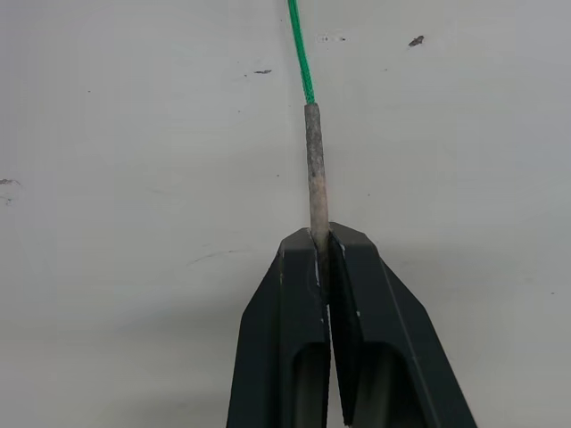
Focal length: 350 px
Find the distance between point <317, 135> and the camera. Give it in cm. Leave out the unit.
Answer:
11.0
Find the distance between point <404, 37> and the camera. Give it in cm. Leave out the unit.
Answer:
12.8
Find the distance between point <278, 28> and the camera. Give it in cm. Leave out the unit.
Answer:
12.7
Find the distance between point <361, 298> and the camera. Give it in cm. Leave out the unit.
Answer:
6.5
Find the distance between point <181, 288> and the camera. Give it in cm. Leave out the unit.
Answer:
11.0
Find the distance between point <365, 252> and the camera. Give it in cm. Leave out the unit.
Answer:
7.5
